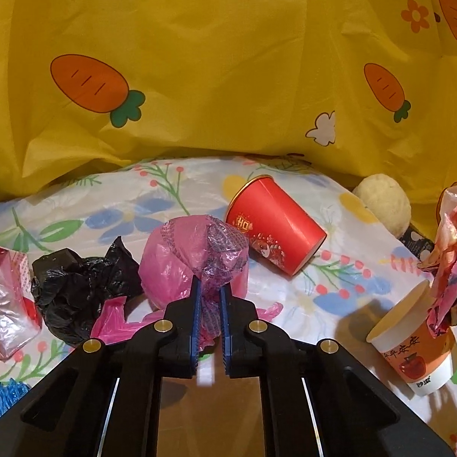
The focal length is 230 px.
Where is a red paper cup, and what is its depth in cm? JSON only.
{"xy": [275, 224], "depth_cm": 19.5}
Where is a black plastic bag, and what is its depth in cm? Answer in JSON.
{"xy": [71, 286], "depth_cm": 10.8}
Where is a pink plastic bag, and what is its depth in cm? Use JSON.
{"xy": [201, 246], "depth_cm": 12.3}
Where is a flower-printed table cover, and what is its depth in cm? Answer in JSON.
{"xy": [361, 272], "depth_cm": 21.1}
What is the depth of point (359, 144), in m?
0.381
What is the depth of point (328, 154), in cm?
34.7
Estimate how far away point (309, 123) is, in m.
0.288
